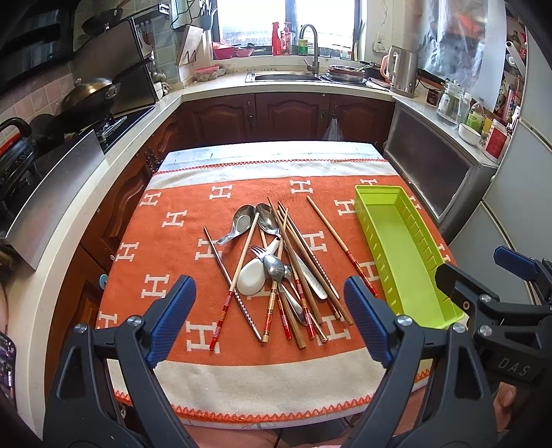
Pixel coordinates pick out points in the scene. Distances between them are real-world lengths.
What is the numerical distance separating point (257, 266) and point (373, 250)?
192 millimetres

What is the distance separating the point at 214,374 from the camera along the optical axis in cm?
20.8

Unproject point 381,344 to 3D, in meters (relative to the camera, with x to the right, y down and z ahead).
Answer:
(0.045, 0.052, 0.066)

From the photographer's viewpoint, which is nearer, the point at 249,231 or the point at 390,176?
the point at 249,231

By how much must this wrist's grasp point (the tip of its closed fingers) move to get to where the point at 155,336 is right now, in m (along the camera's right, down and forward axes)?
(-0.045, 0.013, -0.065)

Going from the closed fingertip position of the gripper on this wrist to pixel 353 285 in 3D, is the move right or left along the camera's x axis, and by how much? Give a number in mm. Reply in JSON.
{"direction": "right", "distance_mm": 45}

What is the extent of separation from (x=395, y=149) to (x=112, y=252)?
4.169 feet

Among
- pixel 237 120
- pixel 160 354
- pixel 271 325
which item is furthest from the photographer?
pixel 237 120

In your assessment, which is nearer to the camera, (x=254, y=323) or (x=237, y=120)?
(x=254, y=323)

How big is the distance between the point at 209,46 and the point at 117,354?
1565mm

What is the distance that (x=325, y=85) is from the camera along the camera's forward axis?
84.4 centimetres

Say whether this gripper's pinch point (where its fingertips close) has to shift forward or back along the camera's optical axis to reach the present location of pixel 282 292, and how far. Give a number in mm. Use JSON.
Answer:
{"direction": "forward", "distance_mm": 151}

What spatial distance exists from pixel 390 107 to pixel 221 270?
1156mm

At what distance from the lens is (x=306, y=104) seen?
0.919 meters

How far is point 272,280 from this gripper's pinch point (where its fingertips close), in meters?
0.173

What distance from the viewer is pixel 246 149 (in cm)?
58.4

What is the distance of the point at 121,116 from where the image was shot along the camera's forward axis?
682mm

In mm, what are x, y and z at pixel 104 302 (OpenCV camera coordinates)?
(-288, 149, 261)

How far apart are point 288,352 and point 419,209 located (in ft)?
1.378

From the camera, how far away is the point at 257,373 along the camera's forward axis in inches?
8.29

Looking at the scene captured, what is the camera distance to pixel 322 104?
920 mm

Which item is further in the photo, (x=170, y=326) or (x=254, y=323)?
(x=254, y=323)

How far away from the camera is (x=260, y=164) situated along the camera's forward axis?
52.1 centimetres

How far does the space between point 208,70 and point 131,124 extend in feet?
2.290

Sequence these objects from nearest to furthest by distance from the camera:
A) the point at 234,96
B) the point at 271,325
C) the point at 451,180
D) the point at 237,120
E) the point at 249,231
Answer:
the point at 271,325, the point at 249,231, the point at 451,180, the point at 234,96, the point at 237,120

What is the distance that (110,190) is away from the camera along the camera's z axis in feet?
1.328

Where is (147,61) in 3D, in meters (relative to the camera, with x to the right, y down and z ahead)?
(-0.353, -0.446, 0.411)
